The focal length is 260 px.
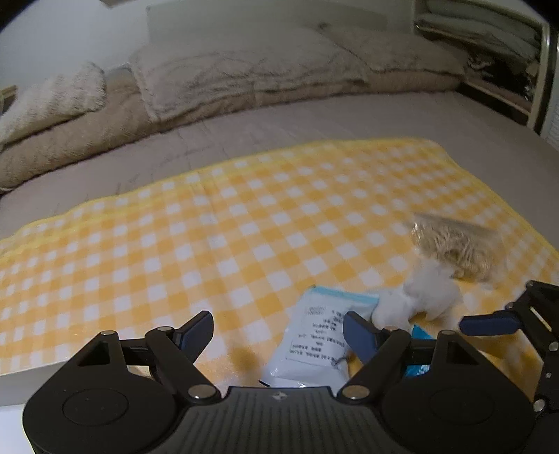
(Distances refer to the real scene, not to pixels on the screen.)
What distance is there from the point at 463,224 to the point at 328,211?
0.535ft

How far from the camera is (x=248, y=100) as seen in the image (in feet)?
1.951

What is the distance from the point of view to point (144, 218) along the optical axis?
12.02 inches

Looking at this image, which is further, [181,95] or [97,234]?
[181,95]

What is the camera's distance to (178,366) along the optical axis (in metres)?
0.072

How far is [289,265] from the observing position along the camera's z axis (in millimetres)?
252

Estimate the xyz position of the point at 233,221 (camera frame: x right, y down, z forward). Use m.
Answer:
(-0.055, -0.039, 0.297)

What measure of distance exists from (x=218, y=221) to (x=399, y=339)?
0.820 feet

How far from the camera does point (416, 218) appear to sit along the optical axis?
28.5 cm

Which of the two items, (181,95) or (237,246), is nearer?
(237,246)

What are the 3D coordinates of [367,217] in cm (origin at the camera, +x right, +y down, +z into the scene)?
(10.3, -4.5, 29.6)

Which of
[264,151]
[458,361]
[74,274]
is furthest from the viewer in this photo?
[264,151]

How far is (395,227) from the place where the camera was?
11.15 inches

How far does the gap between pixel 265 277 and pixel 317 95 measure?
0.663 metres

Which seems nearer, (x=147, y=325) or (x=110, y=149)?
(x=147, y=325)

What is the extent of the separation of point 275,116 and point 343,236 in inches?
16.64

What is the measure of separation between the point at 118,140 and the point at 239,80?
0.343 meters

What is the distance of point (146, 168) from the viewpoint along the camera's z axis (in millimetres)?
409

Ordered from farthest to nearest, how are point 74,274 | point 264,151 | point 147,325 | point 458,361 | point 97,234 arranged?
1. point 264,151
2. point 97,234
3. point 74,274
4. point 147,325
5. point 458,361

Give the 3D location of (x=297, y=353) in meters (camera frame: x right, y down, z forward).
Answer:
(0.012, 0.072, 0.180)

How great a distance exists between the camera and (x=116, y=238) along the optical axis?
28.2cm

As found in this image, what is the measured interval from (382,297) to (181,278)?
18.6 centimetres

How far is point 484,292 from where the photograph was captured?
213mm
